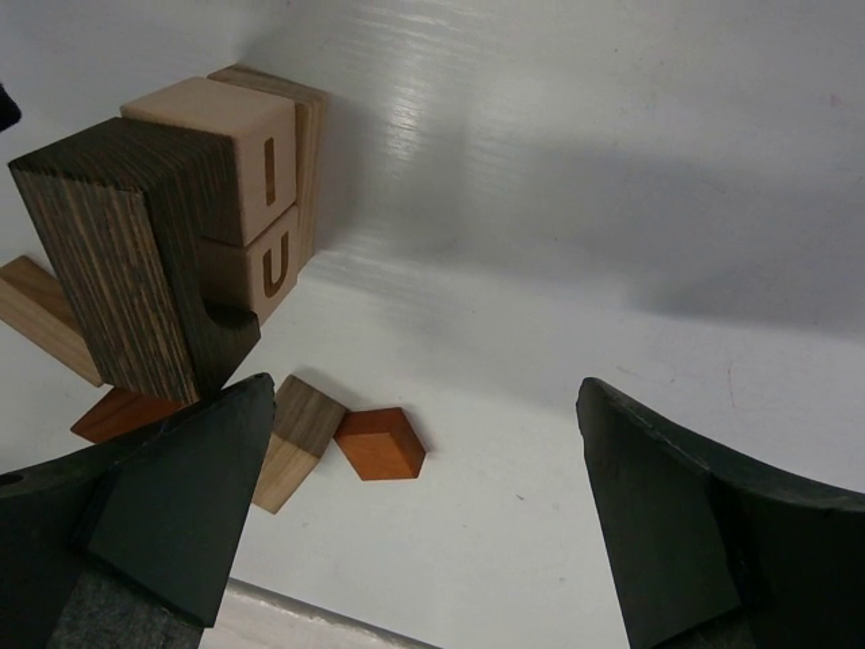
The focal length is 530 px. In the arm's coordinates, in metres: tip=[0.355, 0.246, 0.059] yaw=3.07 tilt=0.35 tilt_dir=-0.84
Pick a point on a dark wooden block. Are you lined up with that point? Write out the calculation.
Dark wooden block: pixel (122, 195)
Going straight down, the gripper lands at: (461, 299)
Error right in the picture ≈ -0.047 m
Error up in the picture ≈ 0.065 m
Picture right, in the arm's axes = (cos(yaw), sin(yaw)) = (cos(3.07), sin(3.07)) = (-0.997, 0.072)
Picture up, in the arm's axes = (-sin(yaw), cos(yaw)) = (-0.072, -0.997)
Move = error right · picture right + error up · picture up = -0.047 · (-0.997, 0.072) + 0.065 · (-0.072, -0.997) = (0.042, -0.068) m
Goal = tip + move = (0.355, 0.246) + (0.042, -0.068) = (0.397, 0.178) m
Length of the move = √(0.042² + (-0.068)²) = 0.080 m
Lined up (within 0.02 m)? 0.080 ≥ 0.02, so no
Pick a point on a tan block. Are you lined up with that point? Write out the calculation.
Tan block: pixel (253, 277)
Going straight down, the gripper lands at: (461, 299)
Error right in the picture ≈ -0.048 m
Error up in the picture ≈ 0.028 m
Picture right, in the arm's axes = (cos(yaw), sin(yaw)) = (cos(3.07), sin(3.07)) = (-0.997, 0.072)
Picture up, in the arm's axes = (-sin(yaw), cos(yaw)) = (-0.072, -0.997)
Move = error right · picture right + error up · picture up = -0.048 · (-0.997, 0.072) + 0.028 · (-0.072, -0.997) = (0.046, -0.031) m
Goal = tip + move = (0.355, 0.246) + (0.046, -0.031) = (0.401, 0.215) m
Length of the move = √(0.046² + (-0.031)²) = 0.055 m
Lined up (within 0.02 m)? 0.055 ≥ 0.02, so no
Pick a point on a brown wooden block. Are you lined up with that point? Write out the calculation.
Brown wooden block: pixel (257, 121)
Going straight down, the gripper lands at: (461, 299)
Error right in the picture ≈ -0.043 m
Error up in the picture ≈ 0.067 m
Picture right, in the arm's axes = (cos(yaw), sin(yaw)) = (cos(3.07), sin(3.07)) = (-0.997, 0.072)
Picture up, in the arm's axes = (-sin(yaw), cos(yaw)) = (-0.072, -0.997)
Move = error right · picture right + error up · picture up = -0.043 · (-0.997, 0.072) + 0.067 · (-0.072, -0.997) = (0.038, -0.070) m
Goal = tip + move = (0.355, 0.246) + (0.038, -0.070) = (0.393, 0.176) m
Length of the move = √(0.038² + (-0.070)²) = 0.080 m
Lined up (within 0.02 m)? 0.080 ≥ 0.02, so no
